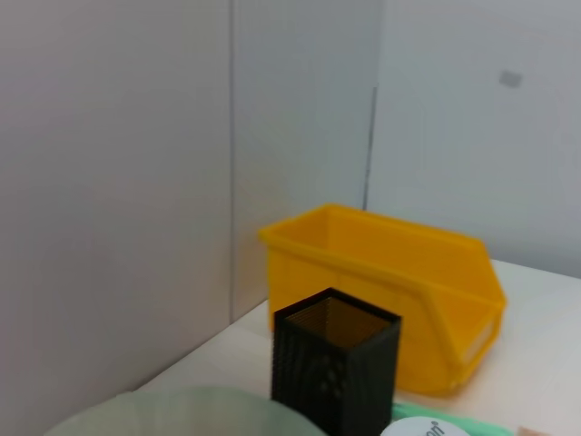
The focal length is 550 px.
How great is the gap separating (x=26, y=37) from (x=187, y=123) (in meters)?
0.167

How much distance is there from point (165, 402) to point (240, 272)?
0.228 metres

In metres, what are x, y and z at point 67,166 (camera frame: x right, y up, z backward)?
(-0.151, 0.037, -0.388)

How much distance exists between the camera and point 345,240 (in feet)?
2.149

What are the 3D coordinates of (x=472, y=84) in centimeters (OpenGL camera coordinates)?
(28.2, 20.4, -83.5)

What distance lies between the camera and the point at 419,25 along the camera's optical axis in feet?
2.746

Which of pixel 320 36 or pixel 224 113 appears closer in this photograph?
pixel 224 113

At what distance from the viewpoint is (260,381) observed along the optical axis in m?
0.526

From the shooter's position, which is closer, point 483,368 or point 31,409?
point 31,409

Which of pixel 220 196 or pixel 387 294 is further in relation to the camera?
pixel 220 196

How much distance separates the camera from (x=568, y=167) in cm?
82.0

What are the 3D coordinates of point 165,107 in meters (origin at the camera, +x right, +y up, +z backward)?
(-0.099, 0.094, -0.463)

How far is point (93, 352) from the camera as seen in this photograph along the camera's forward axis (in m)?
0.445

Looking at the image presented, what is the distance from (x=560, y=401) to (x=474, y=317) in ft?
0.350

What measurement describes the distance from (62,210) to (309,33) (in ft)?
1.267

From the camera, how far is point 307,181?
0.729 metres

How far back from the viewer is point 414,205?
36.32 inches

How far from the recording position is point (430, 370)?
0.488 metres

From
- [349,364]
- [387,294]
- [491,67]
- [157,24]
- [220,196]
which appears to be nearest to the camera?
[349,364]

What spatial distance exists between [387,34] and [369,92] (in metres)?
0.090

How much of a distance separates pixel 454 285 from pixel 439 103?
0.375m

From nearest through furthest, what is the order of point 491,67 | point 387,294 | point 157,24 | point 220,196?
point 157,24
point 387,294
point 220,196
point 491,67

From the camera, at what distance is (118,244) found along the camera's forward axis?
446 mm
